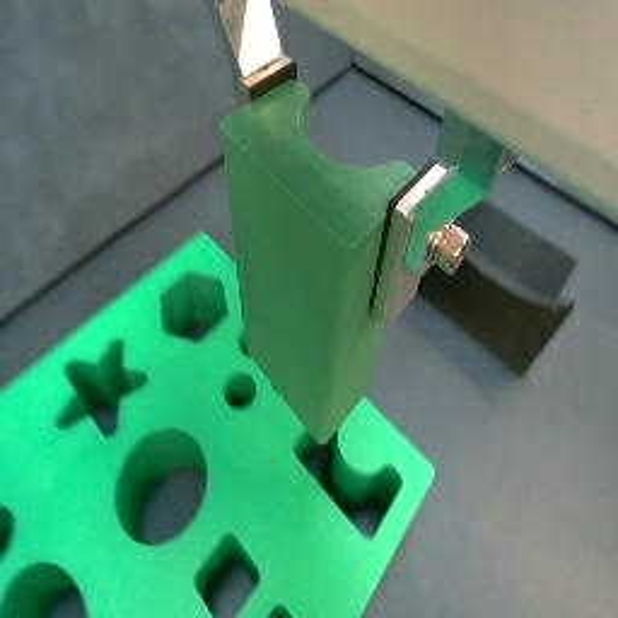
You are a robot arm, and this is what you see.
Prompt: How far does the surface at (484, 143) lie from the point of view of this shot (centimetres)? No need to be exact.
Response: I'd estimate 9 cm.

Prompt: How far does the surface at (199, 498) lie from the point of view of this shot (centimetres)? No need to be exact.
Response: I'd estimate 26 cm.

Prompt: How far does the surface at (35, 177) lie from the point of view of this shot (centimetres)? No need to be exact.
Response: I'd estimate 32 cm.

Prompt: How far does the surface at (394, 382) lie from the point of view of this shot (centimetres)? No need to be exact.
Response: I'd estimate 32 cm.

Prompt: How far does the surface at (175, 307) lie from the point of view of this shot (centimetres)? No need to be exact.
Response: I'd estimate 30 cm.

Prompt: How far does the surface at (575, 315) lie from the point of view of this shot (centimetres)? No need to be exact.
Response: I'd estimate 37 cm.

